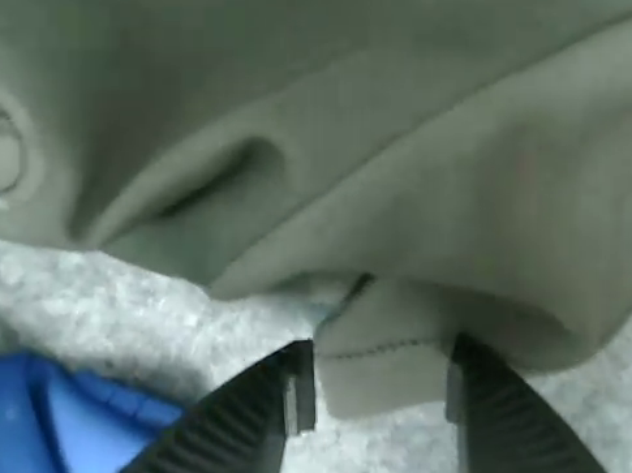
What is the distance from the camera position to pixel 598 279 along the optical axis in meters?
0.119

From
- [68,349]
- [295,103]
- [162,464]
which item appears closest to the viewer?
[162,464]

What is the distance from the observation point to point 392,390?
0.435 ft

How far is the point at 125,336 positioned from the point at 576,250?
0.102 metres

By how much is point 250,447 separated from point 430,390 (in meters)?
0.050

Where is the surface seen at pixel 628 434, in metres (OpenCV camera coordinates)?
(0.077, 0.049, 0.139)

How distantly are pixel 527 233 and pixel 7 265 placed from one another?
0.113m

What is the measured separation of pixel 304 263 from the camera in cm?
11.9

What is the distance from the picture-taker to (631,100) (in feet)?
0.351

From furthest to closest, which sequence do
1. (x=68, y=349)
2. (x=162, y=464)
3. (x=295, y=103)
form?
1. (x=68, y=349)
2. (x=295, y=103)
3. (x=162, y=464)

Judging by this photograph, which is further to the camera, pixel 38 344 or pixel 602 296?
pixel 38 344

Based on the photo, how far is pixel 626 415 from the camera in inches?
5.42

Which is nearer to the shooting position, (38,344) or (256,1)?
(256,1)

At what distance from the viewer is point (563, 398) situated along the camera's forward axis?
5.40 inches

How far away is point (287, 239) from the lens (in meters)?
0.117

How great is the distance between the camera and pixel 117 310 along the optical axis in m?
0.137

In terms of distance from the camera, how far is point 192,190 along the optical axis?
122 millimetres

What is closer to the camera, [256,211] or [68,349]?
[256,211]

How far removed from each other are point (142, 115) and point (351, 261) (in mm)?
49

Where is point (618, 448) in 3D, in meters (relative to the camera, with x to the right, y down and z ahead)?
(0.075, 0.053, 0.141)

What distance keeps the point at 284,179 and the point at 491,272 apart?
46mm

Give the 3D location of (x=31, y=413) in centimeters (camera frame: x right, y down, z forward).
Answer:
(-6.0, 3.8, 12.7)

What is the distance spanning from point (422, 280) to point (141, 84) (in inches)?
2.65
